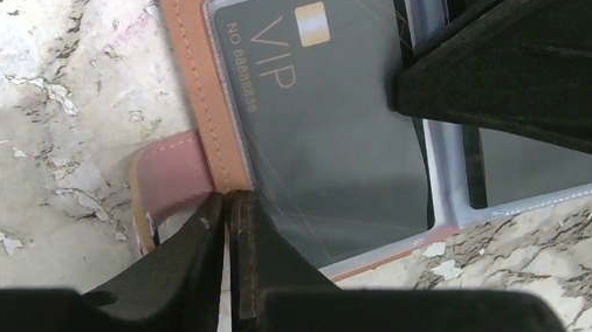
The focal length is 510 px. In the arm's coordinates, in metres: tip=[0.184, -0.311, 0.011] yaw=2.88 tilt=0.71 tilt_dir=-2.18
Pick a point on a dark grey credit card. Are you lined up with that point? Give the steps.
Dark grey credit card: pixel (314, 37)
Spot straight below the gripper: (226, 197)
Gap right in the picture ≈ 0.023 m
Gap up in the picture ≈ 0.048 m
Picture right, in the arm's axes = (cos(yaw), sin(yaw)) = (cos(2.88), sin(2.88)) = (-0.966, 0.259)
Picture up, in the arm's axes = (-sin(yaw), cos(yaw)) = (-0.259, -0.966)
Move = gap right × picture right + gap up × picture up = 0.023 × (-0.966, 0.259) + 0.048 × (-0.259, -0.966) = (-0.035, -0.040) m
Goal = tip + move = (0.184, -0.311) + (-0.035, -0.040) = (0.149, -0.351) m
Length of the move = √((-0.035)² + (-0.040)²) = 0.053 m
Lined up (within 0.02 m)? 0.053 ≥ 0.02, so no
